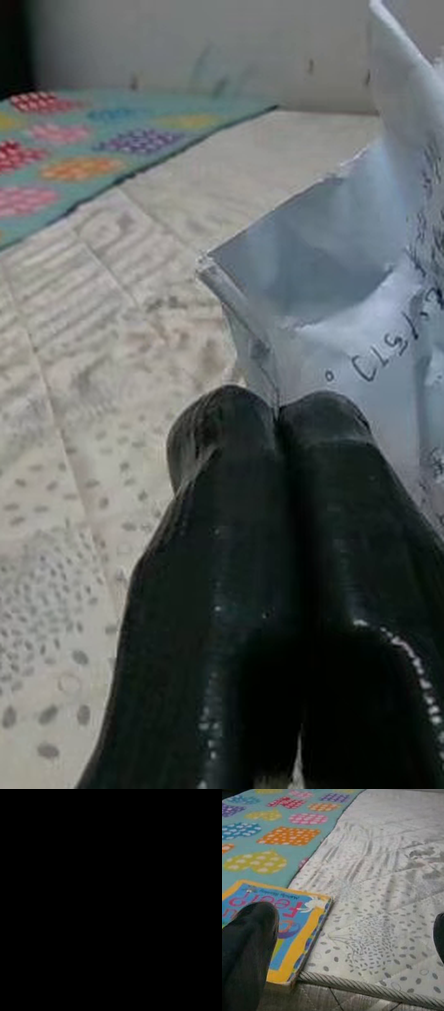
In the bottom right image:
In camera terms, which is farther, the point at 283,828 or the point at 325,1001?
the point at 283,828

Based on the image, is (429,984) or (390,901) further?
(390,901)

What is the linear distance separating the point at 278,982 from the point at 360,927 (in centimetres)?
14.0

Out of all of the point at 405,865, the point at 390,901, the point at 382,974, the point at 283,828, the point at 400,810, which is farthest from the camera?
the point at 400,810

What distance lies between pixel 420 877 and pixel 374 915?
164 mm

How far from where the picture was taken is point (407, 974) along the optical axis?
0.27 m

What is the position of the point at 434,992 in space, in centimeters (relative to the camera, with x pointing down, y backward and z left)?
(9.8, -25.0, -10.7)

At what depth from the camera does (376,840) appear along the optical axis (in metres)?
0.65

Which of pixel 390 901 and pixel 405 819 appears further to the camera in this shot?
pixel 405 819

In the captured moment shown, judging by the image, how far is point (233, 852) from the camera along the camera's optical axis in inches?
22.07

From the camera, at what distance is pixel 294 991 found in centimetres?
26.4

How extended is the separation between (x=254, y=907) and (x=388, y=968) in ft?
0.73

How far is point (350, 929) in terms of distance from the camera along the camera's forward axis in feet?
1.10

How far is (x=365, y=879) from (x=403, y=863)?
11.6 centimetres

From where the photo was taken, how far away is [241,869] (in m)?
0.49

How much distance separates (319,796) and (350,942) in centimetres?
91.7

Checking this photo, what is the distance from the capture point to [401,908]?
37.9 centimetres

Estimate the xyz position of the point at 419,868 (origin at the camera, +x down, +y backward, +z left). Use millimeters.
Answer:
(-65, -500, -180)

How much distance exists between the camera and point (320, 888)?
437 millimetres

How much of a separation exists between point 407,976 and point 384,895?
0.560 ft

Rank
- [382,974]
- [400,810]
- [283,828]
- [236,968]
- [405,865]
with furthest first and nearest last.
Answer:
1. [400,810]
2. [283,828]
3. [405,865]
4. [382,974]
5. [236,968]

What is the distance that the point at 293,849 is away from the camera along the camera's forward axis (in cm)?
58.2

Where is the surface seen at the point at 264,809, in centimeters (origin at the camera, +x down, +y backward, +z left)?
(-32.4, -87.9, 24.2)
